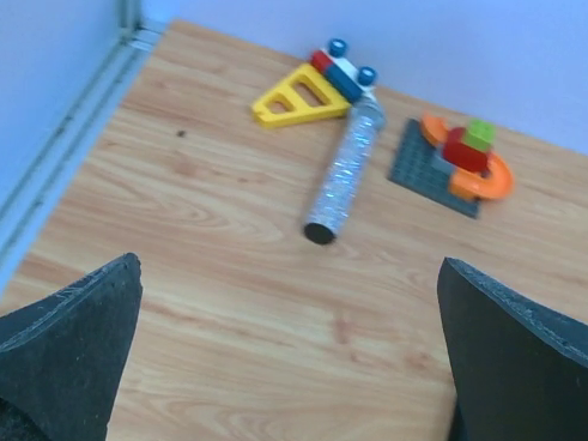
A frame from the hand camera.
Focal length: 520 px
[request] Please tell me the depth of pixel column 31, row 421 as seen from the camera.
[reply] I'd say 8.6 centimetres.
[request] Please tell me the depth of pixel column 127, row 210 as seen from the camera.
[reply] I'd say 55.7 centimetres.
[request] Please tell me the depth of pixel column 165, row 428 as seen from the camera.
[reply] I'd say 44.2 centimetres.
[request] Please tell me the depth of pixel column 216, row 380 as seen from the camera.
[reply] I'd say 47.6 centimetres.
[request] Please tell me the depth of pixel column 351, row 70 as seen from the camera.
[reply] I'd say 71.7 centimetres.
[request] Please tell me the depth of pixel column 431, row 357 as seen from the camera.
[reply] I'd say 54.4 centimetres.
